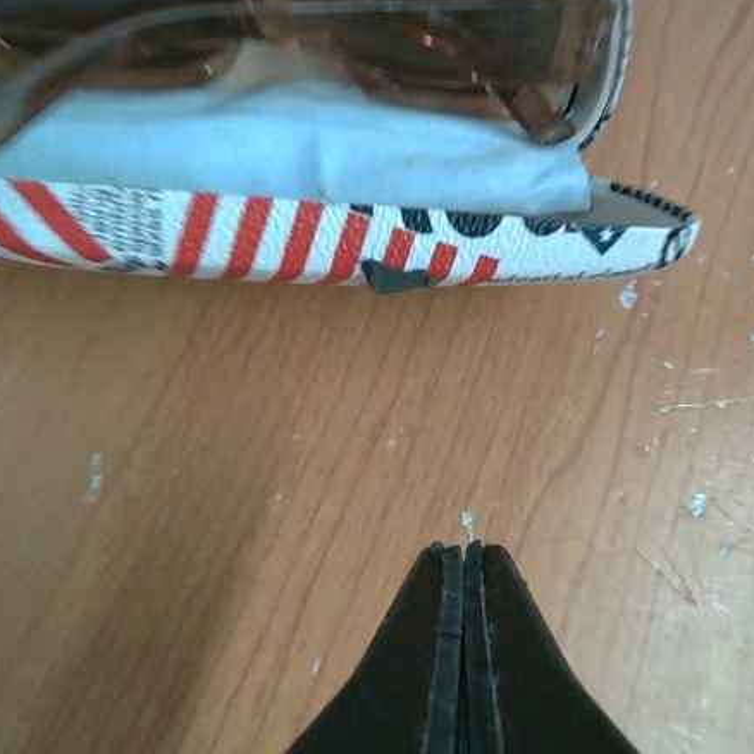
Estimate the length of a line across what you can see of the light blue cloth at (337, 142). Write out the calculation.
Physical span ≈ 12.3 cm
Endpoints: (37, 121), (581, 160)
Span in pixels = √((581 − 37)² + (160 − 121)²) = 545 px
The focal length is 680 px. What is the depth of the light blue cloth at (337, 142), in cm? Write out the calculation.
Depth = focal length × physical span ÷ span in pixels = 680 × 12.3 ÷ 545 = 15.3 cm
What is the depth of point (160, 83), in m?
0.15
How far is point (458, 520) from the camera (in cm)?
15.0
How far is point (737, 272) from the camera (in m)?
0.19
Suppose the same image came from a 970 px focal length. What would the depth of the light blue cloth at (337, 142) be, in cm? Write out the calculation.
Depth = focal length × physical span ÷ span in pixels = 970 × 12.3 ÷ 545 = 21.9 cm
